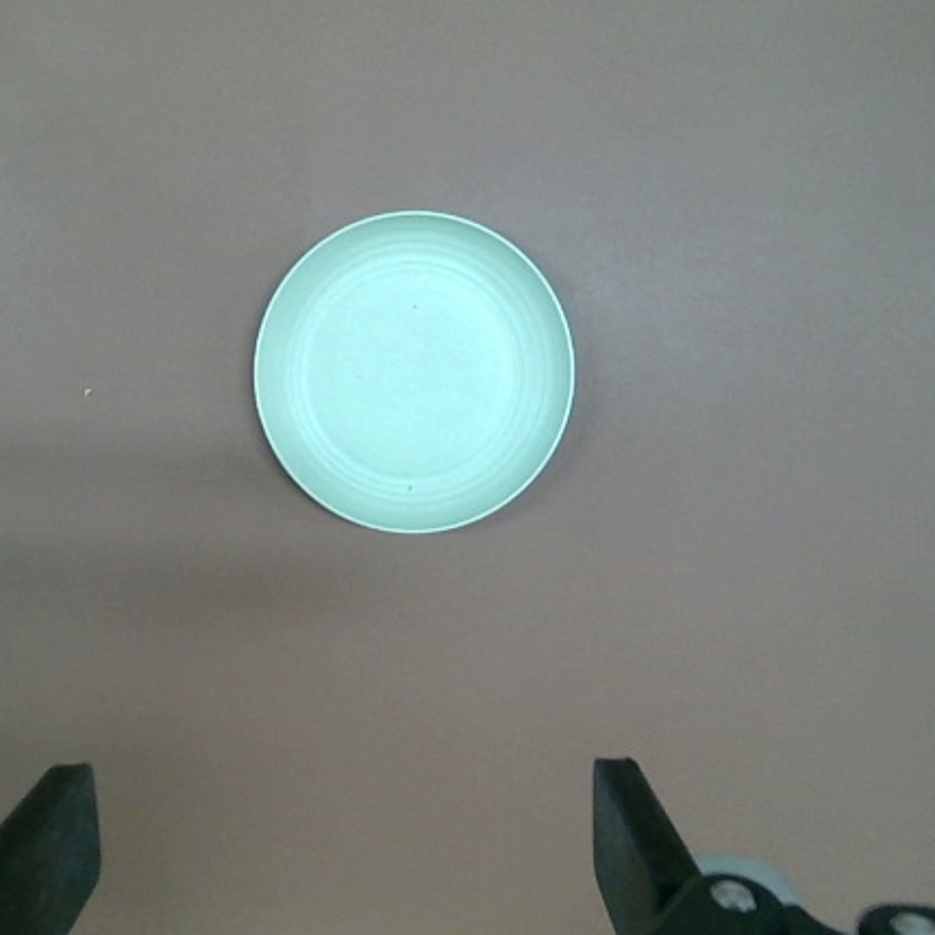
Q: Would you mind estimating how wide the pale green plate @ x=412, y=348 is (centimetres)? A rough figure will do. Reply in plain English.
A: 23 cm wide.
